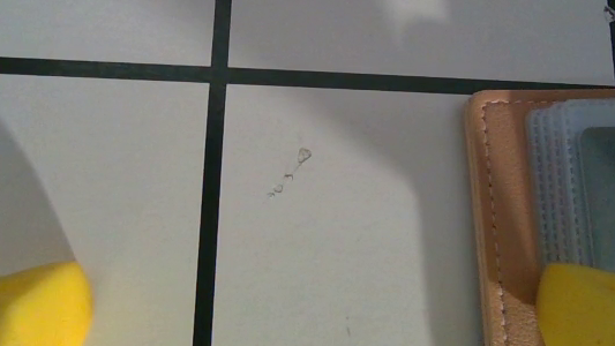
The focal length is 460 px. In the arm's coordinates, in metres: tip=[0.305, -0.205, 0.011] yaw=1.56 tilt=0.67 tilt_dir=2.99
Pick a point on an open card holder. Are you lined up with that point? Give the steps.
Open card holder: at (500, 222)
Spot straight below the gripper: (308, 282)
Offset right in the image ≈ 0.041 m
Offset up in the image ≈ 0.013 m
Image right, in the arm's axes = (cos(yaw), sin(yaw)) = (cos(1.56), sin(1.56)) = (0.011, 1.000)
Image up, in the arm's axes = (-sin(yaw), cos(yaw)) = (-1.000, 0.011)
Move = offset right × image right + offset up × image up = 0.041 × (0.011, 1.000) + 0.013 × (-1.000, 0.011) = (-0.013, 0.041) m
Target = tip + move = (0.305, -0.205) + (-0.013, 0.041) = (0.292, -0.164) m
Length of the move = √((-0.013)² + 0.041²) = 0.043 m
Lined up (within 0.02 m)? 0.043 ≥ 0.02, so no
